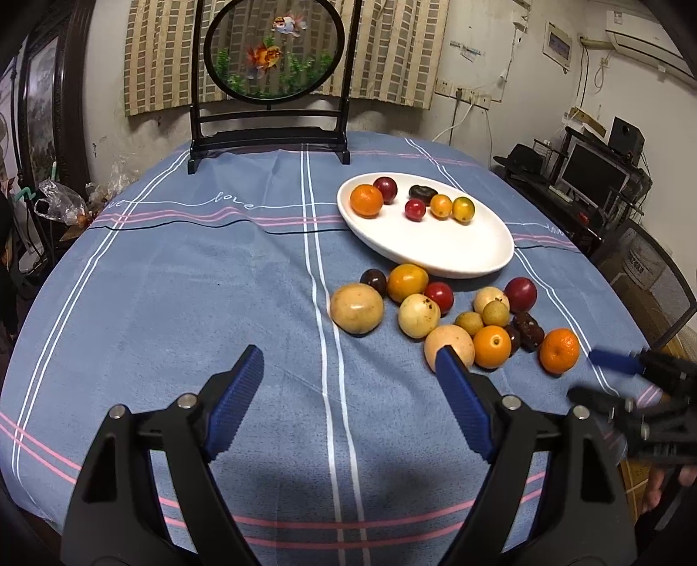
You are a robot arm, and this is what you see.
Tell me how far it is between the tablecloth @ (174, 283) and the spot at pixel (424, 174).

50.2 cm.

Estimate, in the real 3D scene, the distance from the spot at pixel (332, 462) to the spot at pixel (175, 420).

11.7 cm.

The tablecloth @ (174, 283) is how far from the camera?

23.5 cm.

